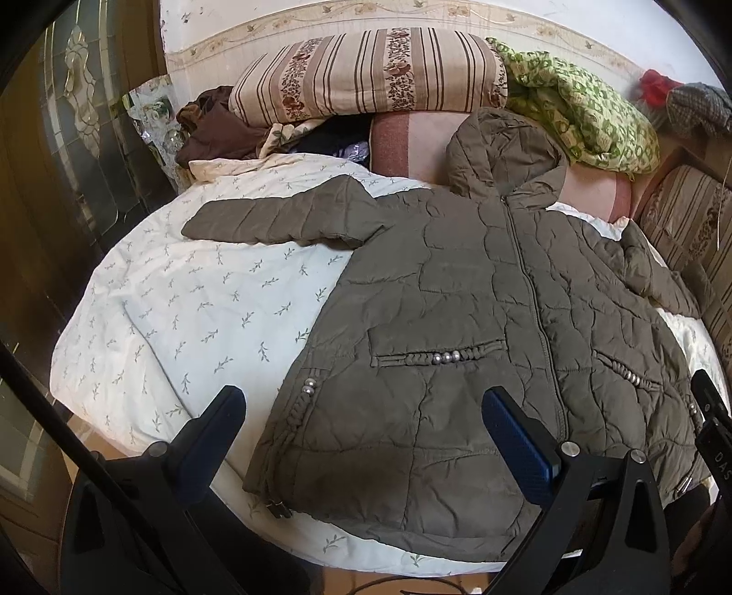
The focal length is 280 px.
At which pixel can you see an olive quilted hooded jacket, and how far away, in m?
(481, 321), 0.286 m

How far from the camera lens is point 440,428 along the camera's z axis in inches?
8.21

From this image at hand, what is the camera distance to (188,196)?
24.17 inches

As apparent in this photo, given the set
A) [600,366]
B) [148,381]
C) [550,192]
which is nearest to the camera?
[600,366]

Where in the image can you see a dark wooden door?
[69,160]

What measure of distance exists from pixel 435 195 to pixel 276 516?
0.564 m

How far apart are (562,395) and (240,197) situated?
716 mm

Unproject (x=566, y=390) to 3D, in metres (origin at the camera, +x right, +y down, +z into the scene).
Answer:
(0.200, 0.082, 0.218)

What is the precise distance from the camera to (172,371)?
0.272 metres

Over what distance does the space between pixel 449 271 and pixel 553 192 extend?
1.349ft

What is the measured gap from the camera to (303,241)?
445mm

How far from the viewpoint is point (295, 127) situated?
66.5 cm

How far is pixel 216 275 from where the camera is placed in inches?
15.60

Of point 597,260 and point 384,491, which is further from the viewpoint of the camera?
point 597,260

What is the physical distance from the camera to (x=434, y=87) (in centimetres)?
51.0

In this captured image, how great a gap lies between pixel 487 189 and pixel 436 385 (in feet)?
1.478

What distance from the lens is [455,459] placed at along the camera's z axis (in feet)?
0.616

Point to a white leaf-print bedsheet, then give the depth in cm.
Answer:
(192,311), 33.9 cm

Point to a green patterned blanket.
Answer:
(581, 115)

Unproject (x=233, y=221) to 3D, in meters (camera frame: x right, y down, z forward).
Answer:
(-0.253, -0.164, 0.484)

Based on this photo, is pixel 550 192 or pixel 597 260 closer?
pixel 597 260
